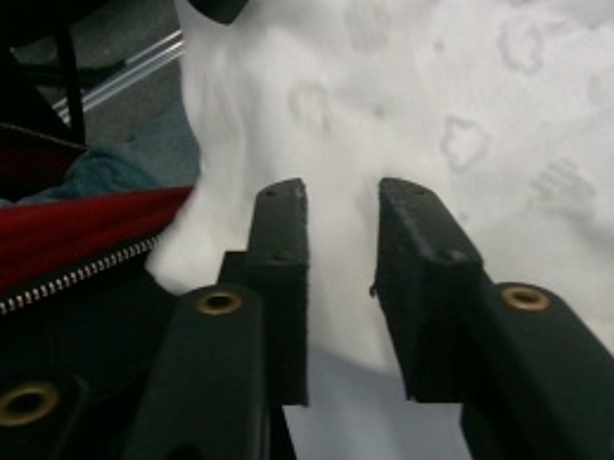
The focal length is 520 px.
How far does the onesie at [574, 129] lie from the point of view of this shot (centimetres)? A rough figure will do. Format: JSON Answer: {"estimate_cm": 13}
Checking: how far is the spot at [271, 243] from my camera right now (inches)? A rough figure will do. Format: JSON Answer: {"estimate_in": 4}
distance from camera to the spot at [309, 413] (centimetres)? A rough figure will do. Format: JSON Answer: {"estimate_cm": 14}
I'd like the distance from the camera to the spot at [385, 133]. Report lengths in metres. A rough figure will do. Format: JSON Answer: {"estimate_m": 0.15}
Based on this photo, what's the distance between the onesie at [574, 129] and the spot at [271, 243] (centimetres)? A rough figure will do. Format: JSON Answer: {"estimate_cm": 8}
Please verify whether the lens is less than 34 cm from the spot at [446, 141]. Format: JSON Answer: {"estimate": true}
